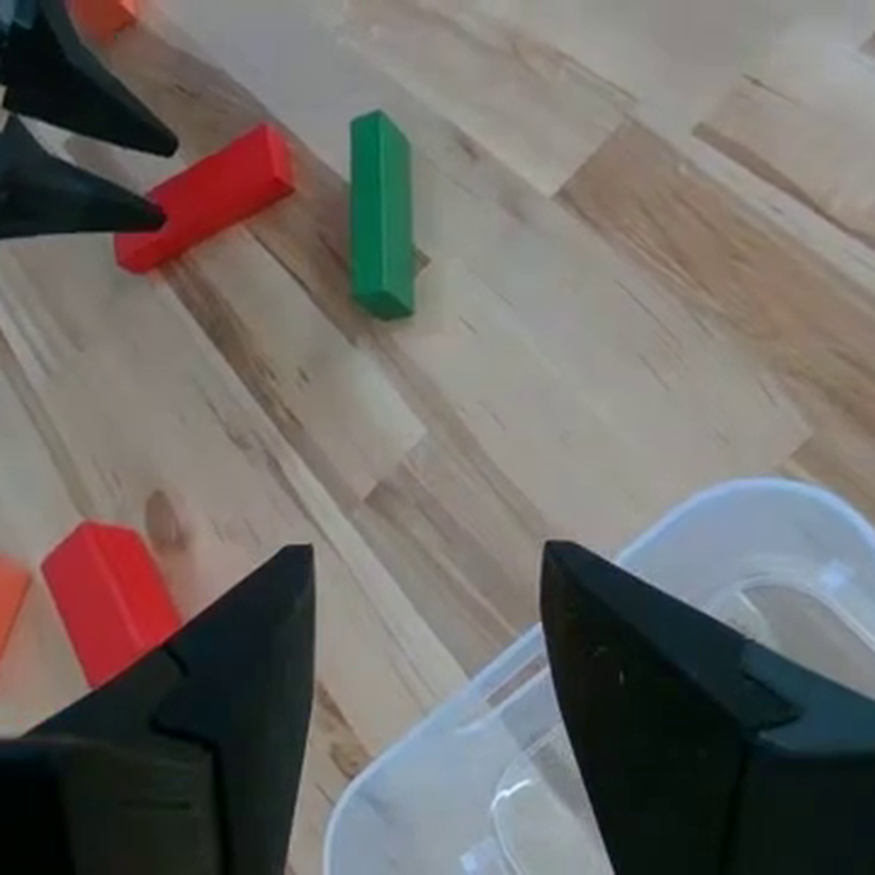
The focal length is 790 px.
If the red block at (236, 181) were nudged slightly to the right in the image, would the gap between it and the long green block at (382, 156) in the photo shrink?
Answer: yes
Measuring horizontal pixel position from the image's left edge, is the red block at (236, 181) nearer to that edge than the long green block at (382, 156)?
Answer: yes
